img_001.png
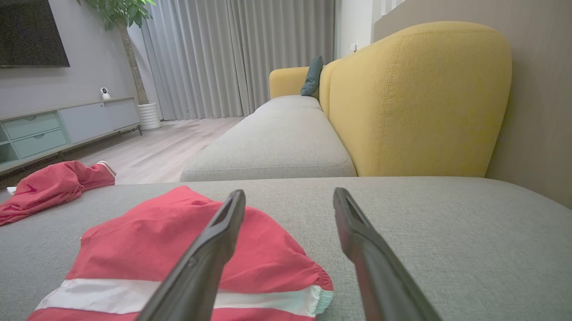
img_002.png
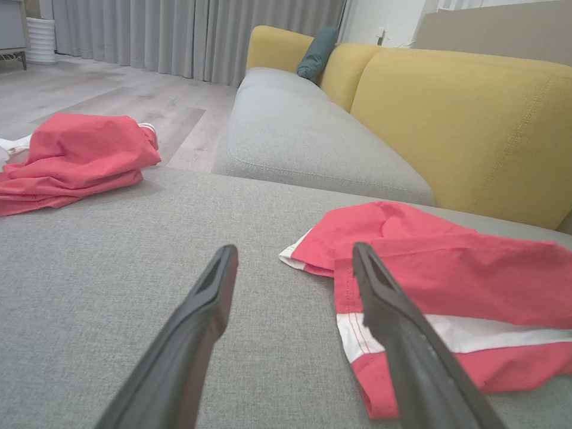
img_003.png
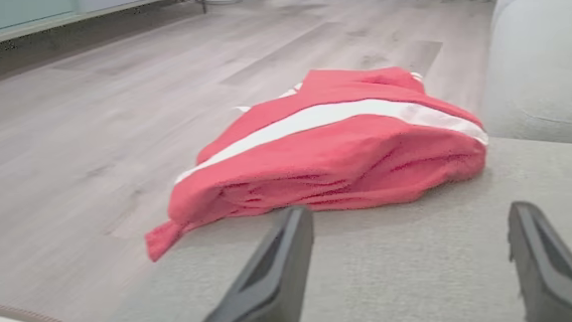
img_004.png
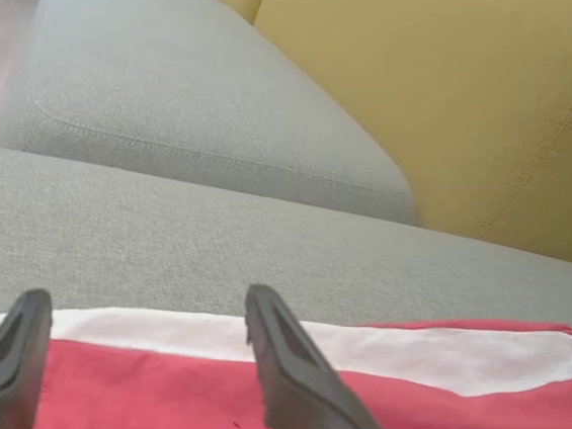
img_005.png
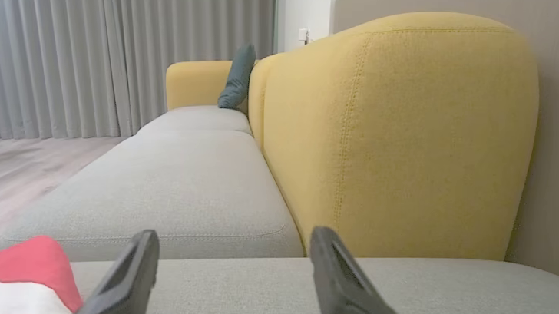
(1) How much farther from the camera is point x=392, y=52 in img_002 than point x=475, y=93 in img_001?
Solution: 87.3cm
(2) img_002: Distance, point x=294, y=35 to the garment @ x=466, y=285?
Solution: 288.9cm
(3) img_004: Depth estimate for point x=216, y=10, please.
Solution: 130.6cm
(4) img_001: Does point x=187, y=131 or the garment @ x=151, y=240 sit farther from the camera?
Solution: Point x=187, y=131
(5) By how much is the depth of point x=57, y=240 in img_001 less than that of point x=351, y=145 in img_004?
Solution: 42.5cm
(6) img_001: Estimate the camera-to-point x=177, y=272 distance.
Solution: 6.6cm
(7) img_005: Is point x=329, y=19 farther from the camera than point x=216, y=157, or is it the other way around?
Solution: Point x=329, y=19
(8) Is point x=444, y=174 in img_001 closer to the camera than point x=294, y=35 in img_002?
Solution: Yes
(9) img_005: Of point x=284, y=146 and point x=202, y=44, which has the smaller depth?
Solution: Point x=284, y=146
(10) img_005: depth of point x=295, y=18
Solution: 273.4cm
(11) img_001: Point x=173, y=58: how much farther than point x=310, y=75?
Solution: 120.9cm
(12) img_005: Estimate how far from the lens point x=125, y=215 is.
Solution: 64.8cm
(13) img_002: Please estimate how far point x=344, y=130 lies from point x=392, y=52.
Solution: 68.3cm
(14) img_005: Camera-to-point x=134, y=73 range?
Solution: 366.6cm
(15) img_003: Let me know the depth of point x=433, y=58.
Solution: 213.4cm
